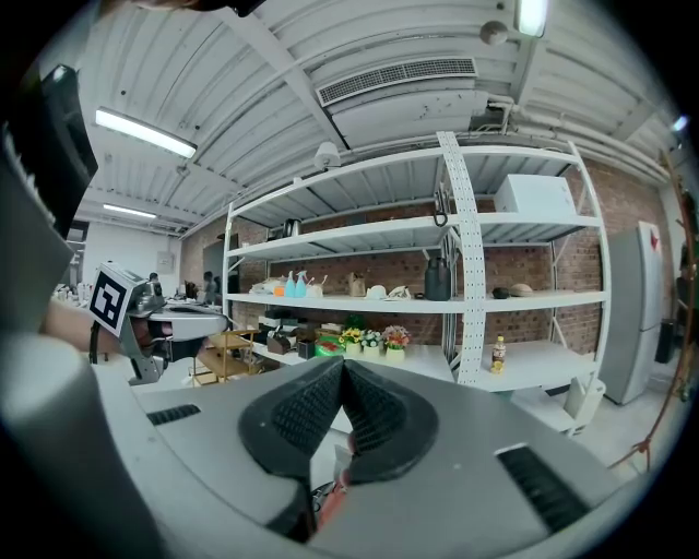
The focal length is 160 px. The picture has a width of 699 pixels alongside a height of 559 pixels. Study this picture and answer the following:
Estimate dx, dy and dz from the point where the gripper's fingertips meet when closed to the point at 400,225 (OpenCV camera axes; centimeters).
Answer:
(28.5, -33.9, 69.9)

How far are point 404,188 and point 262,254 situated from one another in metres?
1.455

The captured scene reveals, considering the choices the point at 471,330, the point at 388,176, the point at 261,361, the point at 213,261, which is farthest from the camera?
the point at 213,261

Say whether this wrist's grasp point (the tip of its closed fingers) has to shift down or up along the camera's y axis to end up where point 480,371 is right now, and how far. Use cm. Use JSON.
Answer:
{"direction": "down", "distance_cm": 47.6}

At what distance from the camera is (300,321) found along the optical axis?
157.6 cm

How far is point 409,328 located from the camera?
1.406 m

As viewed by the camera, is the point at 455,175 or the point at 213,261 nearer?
the point at 455,175

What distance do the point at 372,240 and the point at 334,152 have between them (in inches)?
29.39

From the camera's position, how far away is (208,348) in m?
1.398

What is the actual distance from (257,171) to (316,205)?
1.662m

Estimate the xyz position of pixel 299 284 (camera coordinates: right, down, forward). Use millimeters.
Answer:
(-338, 23, 1195)

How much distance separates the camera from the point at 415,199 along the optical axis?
1.313m

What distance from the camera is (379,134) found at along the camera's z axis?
50.94 inches

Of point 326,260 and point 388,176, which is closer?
point 388,176

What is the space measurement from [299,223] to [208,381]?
190.6 centimetres

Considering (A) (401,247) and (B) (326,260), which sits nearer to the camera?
(A) (401,247)

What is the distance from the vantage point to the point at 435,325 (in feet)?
4.334

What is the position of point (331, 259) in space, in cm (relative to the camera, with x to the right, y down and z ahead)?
(-15.1, -22.9, 171.6)

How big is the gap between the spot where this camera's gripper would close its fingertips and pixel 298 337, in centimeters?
134.5

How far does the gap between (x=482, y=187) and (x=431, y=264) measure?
3.085ft

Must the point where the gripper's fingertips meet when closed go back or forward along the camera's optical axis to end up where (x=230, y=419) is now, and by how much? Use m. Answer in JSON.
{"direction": "back", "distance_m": 0.063}

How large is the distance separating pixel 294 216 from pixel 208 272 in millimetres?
1813

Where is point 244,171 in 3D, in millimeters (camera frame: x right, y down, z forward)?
(-1610, -1734, 2114)

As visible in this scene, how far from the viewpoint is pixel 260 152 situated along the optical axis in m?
1.765

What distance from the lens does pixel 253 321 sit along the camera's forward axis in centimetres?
223.9

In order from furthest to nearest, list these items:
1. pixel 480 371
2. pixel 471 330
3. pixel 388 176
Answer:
pixel 388 176 → pixel 480 371 → pixel 471 330

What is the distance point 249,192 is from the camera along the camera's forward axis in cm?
223.6
